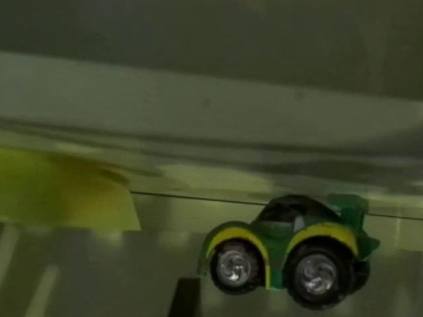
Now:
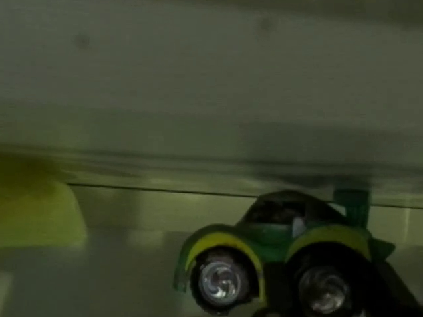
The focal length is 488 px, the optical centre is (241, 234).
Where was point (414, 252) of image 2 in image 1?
[404, 255]
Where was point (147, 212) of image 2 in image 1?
[177, 216]
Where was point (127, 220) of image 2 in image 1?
[159, 222]
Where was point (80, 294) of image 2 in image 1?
[117, 284]
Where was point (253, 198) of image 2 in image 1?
[265, 204]
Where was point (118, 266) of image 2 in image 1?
[150, 261]
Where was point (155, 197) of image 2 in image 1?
[184, 202]
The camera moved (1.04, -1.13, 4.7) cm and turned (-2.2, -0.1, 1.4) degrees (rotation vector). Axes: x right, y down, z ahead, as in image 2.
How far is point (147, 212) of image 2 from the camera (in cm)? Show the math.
Match in image 1: (177, 216)
Lens distortion: small
Corrected for the turn = (177, 216) rotated by (2.2, 0.1, -1.4) degrees = (177, 199)
Parallax in x = 177 - 147 = 30 px
Pixels from centre = 177 - 241 = -64 px
Depth = (focal length * move right - pixels from centre * move ahead) / parallax = (488 * 1.04 - (-64) * 4.7) / 30 = (507.52 - (-300.8)) / 30 = 808.32 / 30 = 26.9 cm
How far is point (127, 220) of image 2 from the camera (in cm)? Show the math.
Match in image 1: (159, 222)
Lens distortion: small
Corrected for the turn = (159, 222) rotated by (2.2, 0.1, -1.4) degrees = (159, 205)
Parallax in x = 159 - 127 = 32 px
Pixels from centre = 159 - 241 = -82 px
Depth = (focal length * move right - pixels from centre * move ahead) / parallax = (488 * 1.04 - (-82) * 4.7) / 32 = (507.52 - (-385.4)) / 32 = 892.92 / 32 = 27.9 cm
